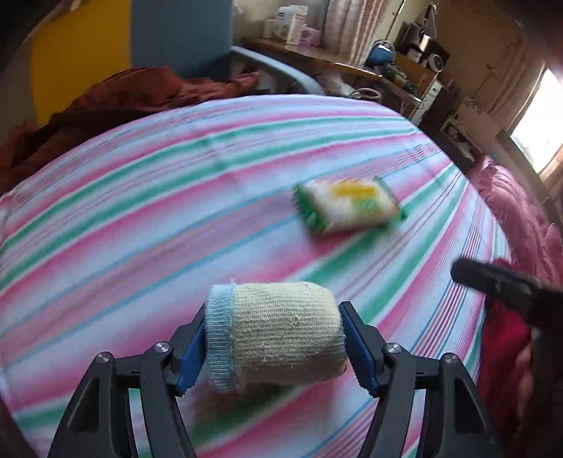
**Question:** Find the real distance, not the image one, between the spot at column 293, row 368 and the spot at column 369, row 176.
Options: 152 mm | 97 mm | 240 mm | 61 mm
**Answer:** 240 mm

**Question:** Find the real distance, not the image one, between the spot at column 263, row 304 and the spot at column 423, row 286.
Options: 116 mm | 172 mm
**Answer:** 172 mm

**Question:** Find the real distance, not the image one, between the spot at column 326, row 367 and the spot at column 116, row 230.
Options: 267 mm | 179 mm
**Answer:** 179 mm

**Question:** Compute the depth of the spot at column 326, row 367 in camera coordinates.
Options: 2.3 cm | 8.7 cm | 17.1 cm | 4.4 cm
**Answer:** 8.7 cm

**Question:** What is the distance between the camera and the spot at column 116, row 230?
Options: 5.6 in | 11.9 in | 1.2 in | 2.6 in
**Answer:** 5.6 in

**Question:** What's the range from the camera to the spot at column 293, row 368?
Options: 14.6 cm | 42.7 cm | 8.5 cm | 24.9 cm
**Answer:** 8.5 cm

